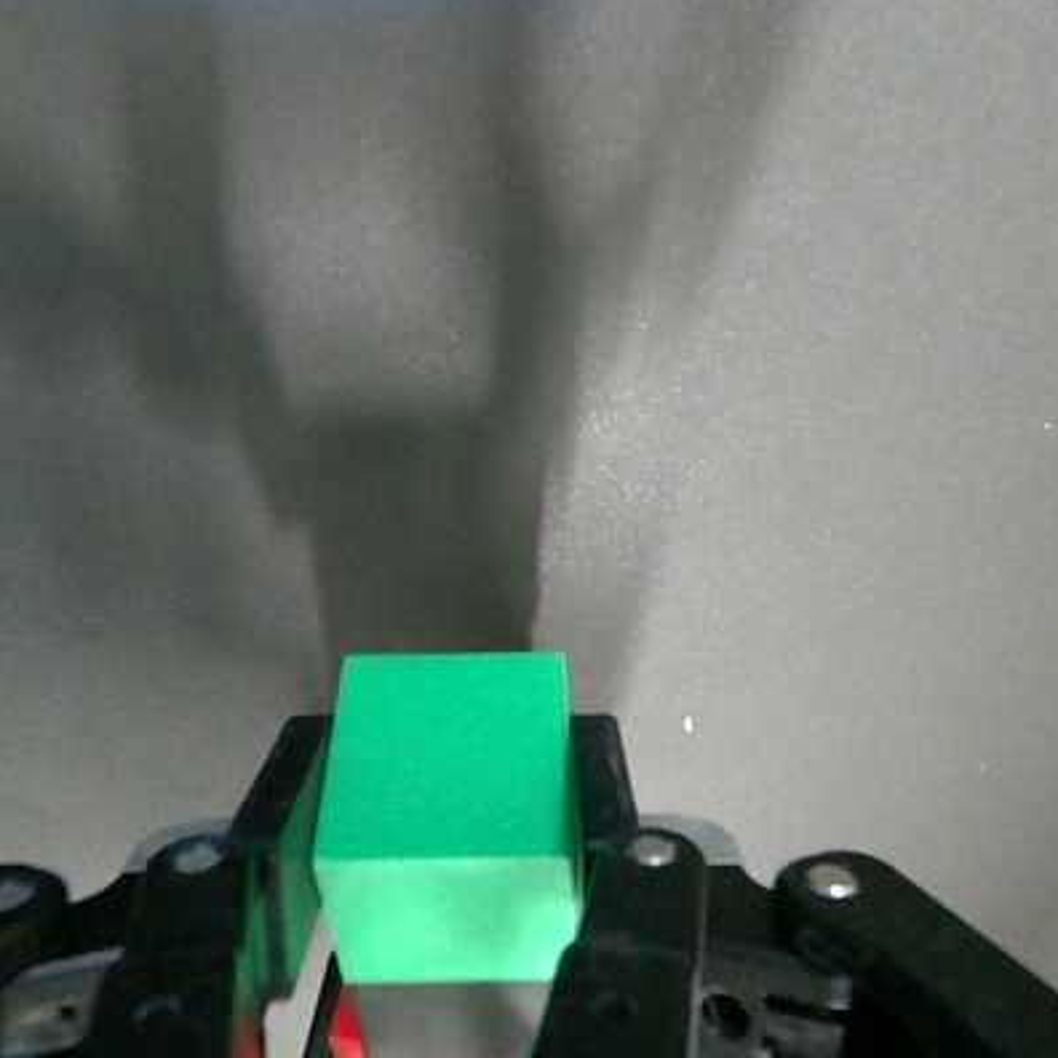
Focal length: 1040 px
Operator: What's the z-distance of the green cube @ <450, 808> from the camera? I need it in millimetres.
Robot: About 135 mm.
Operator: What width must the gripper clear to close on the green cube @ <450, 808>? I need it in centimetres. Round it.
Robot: About 3 cm.
